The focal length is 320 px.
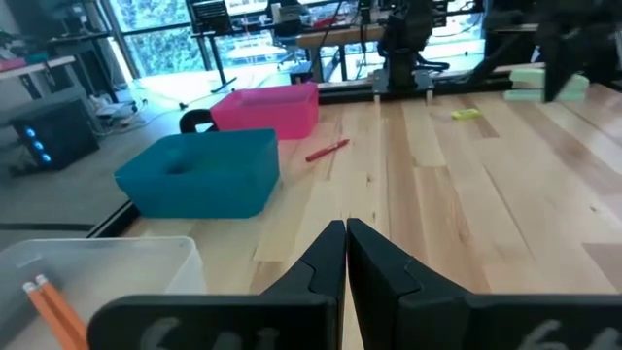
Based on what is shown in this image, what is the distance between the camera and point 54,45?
3.131 meters

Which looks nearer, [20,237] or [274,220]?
[274,220]

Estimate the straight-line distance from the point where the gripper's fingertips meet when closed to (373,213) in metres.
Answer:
0.250

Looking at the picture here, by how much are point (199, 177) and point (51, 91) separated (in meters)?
3.641

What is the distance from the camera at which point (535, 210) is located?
321 millimetres

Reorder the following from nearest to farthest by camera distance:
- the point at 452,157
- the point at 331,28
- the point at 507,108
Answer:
the point at 452,157 → the point at 507,108 → the point at 331,28

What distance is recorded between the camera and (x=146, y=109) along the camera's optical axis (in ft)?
12.644

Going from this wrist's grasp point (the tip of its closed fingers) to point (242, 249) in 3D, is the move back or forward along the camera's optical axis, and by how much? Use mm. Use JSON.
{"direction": "forward", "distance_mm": 222}

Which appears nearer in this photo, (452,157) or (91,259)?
(91,259)

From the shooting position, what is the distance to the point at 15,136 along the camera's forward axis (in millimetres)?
2719

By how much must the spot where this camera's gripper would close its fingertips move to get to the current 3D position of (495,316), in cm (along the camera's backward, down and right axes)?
(7.4, -0.3, 1.0)

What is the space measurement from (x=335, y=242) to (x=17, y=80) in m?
3.985

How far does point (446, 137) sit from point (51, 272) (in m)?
0.517

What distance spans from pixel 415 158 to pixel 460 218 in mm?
139

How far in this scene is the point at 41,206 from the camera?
2.162 metres

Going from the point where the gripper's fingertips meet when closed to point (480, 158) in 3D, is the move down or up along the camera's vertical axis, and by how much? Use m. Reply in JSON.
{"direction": "up", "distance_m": 0.045}

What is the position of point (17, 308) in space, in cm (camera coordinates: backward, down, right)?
(-27.7, 11.6, -26.3)

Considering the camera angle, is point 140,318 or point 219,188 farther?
point 219,188

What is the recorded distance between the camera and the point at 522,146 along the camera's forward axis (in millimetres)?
434

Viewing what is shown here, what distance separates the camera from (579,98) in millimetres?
541

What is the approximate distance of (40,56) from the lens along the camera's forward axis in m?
2.822

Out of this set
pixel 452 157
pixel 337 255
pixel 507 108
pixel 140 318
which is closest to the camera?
pixel 140 318

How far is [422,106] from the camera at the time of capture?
2.022 ft

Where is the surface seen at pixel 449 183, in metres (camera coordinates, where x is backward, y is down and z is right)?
(-0.383, 0.006, 0.165)

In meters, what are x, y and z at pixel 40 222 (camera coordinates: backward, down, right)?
(-1.987, 0.280, -1.747)

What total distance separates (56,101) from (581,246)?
140.88 inches

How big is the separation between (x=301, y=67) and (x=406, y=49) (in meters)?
2.166
